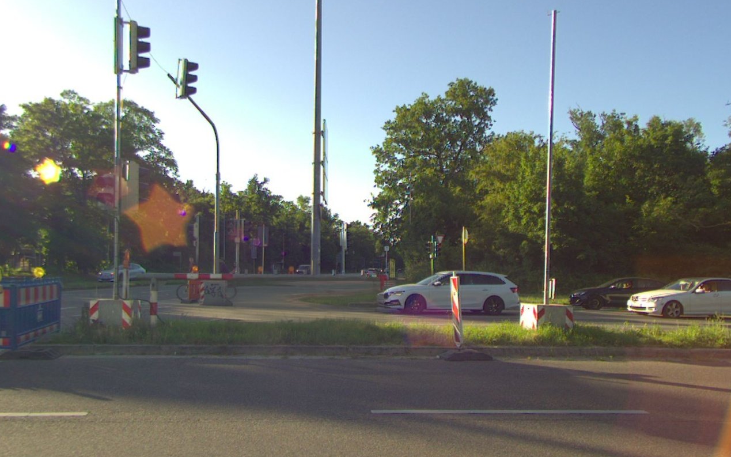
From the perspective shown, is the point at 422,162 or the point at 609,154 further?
the point at 422,162

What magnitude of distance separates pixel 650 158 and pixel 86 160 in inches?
2143

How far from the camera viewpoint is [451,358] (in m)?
8.80

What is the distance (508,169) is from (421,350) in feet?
118

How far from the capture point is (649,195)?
1505 inches

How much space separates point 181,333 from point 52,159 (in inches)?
2195

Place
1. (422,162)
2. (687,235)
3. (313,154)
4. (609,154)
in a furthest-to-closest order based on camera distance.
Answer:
(422,162), (609,154), (687,235), (313,154)

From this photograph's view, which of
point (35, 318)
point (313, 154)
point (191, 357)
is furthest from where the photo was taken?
point (313, 154)

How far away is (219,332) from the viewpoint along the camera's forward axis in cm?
915

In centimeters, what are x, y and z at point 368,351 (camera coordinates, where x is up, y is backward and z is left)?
(-205, -978, -5)

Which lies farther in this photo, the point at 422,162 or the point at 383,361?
the point at 422,162

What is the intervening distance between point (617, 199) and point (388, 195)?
20.9 m

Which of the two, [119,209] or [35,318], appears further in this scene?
[119,209]

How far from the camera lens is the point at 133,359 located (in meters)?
7.86

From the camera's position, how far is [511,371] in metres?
7.89

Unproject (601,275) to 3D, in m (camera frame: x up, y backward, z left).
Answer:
(-2.77, -35.33, -14.02)

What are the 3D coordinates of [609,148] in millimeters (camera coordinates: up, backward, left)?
(5735, -45190, -18287)

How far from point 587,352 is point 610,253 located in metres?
31.0

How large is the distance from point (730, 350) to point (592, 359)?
3080mm

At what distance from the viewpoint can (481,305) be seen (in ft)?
63.6

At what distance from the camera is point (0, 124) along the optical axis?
204ft

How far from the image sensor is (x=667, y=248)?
37.7m

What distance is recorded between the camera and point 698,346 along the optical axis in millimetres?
10415
